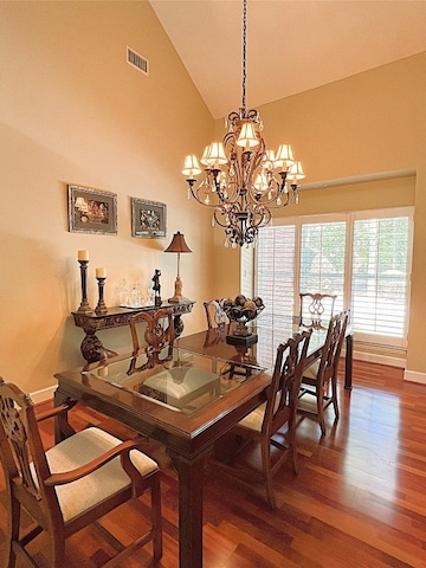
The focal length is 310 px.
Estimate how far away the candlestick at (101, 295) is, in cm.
325.3
